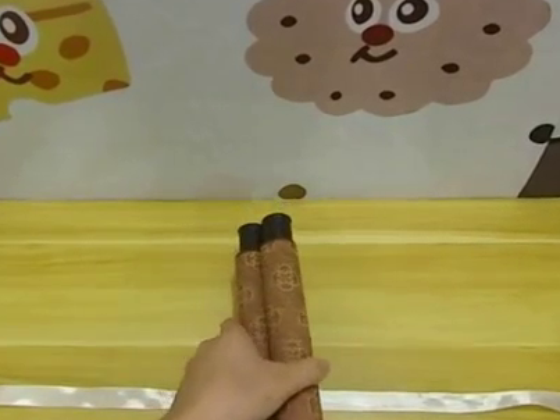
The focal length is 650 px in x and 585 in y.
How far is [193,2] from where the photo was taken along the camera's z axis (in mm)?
532

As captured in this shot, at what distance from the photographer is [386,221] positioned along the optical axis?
80.3 centimetres

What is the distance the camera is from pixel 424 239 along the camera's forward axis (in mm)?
777

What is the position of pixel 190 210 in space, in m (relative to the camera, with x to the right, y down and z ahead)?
(-0.112, 0.000, 0.813)

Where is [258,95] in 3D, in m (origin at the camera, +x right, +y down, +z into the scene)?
(-0.022, -0.127, 0.644)

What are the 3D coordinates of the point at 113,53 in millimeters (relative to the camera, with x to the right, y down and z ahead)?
(-153, -158, 576)

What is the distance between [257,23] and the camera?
1.844ft

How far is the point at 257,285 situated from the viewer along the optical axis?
63.7cm

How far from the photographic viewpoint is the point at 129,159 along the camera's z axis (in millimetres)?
730

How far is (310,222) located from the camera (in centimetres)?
80.4

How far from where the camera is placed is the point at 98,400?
64.0 cm

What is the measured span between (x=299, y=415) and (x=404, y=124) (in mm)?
340

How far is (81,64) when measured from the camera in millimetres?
585
